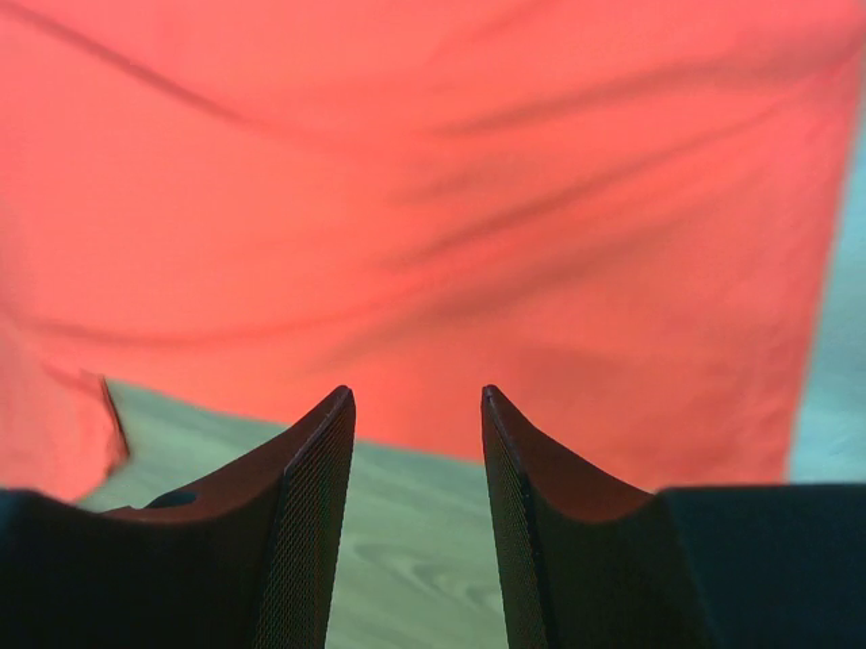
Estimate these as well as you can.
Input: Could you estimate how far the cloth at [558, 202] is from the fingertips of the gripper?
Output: 10.3 centimetres
